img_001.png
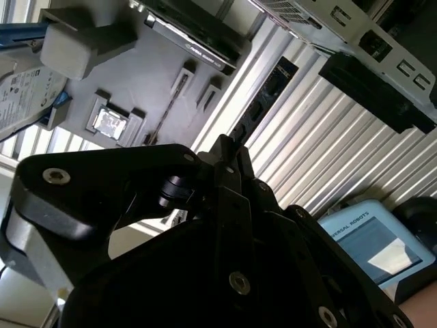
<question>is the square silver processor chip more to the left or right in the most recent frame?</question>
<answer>left</answer>
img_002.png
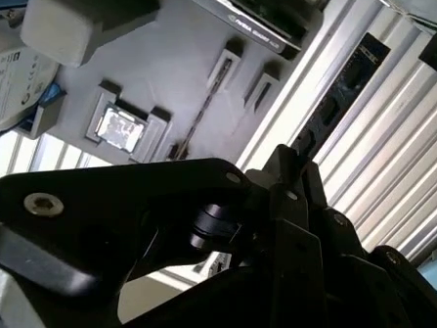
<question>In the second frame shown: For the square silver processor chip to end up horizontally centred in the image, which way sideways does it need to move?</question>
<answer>right</answer>
